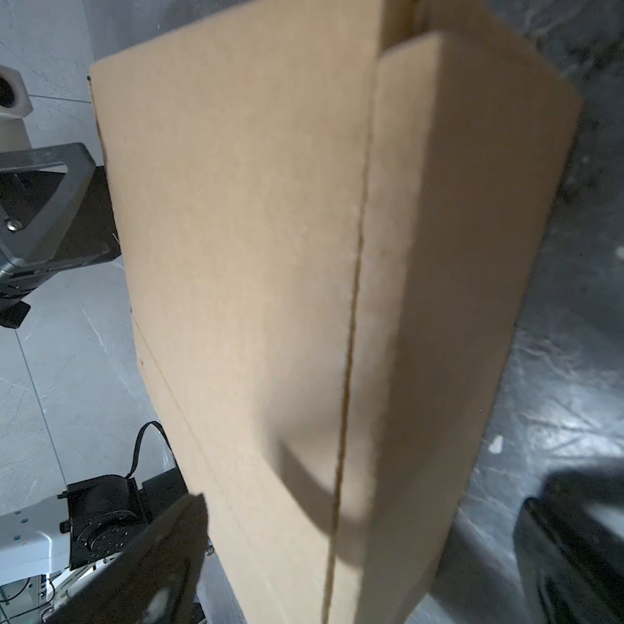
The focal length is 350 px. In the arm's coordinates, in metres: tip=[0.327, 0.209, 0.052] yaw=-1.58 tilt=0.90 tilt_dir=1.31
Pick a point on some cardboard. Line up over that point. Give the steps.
Cardboard: pixel (336, 146)
Spot straight below the gripper: (358, 513)
Offset right in the image: about 0.014 m, ignoring height (the point only appears left of the landing spot because of the viewpoint)
Offset up in the image: about 0.082 m
Image right, in the arm's axes = (cos(yaw), sin(yaw)) = (cos(-1.58), sin(-1.58)) = (-0.009, -1.000)
Image up, in the arm's axes = (-sin(yaw), cos(yaw)) = (1.000, -0.009)
Move = offset right * image right + offset up * image up = 0.014 * (-0.009, -1.000) + 0.082 * (1.000, -0.009) = (0.082, -0.015) m
Goal = tip + move = (0.327, 0.209) + (0.082, -0.015) = (0.409, 0.194) m
Distance to move = sqrt(0.082^2 + (-0.015)^2) = 0.083 m
Already lined up (within 0.02 m)? 0.083 >= 0.02, so no
